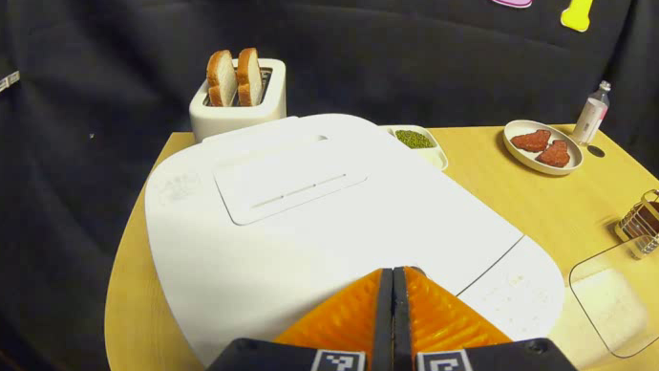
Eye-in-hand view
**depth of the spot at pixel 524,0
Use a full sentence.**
In this image, the depth of the spot at pixel 524,0 is roughly 18.8 inches.

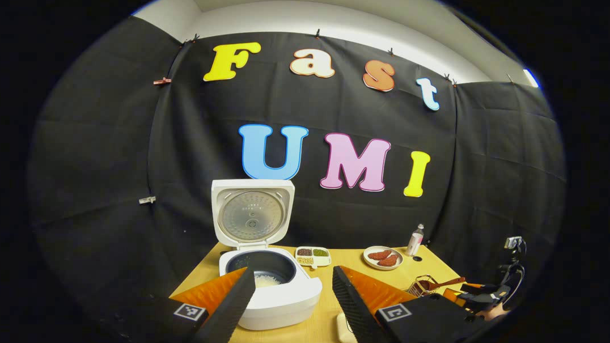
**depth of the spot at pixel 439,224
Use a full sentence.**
In this image, the depth of the spot at pixel 439,224 is roughly 38.4 inches.

